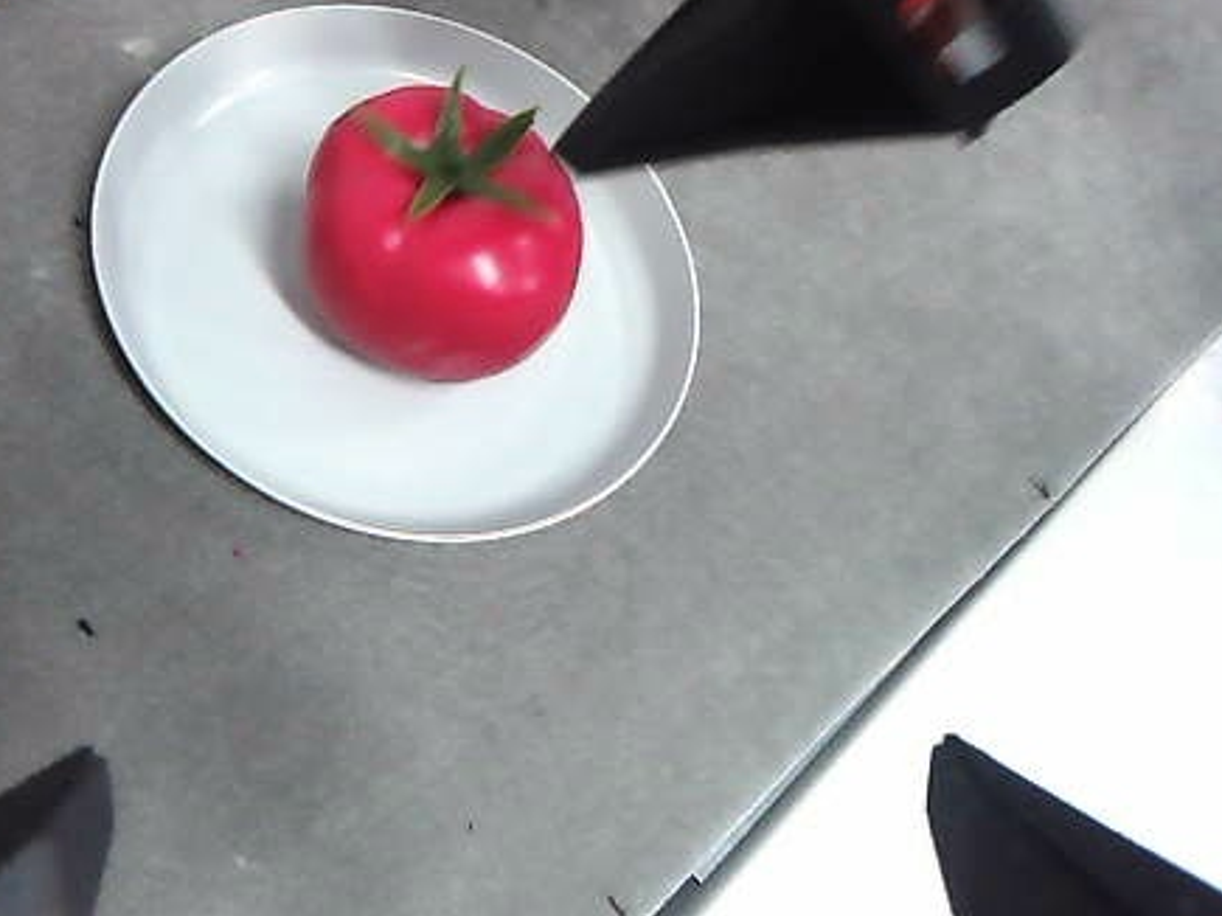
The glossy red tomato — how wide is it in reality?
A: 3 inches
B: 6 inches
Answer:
A
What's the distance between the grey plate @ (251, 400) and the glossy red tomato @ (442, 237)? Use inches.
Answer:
3 inches.
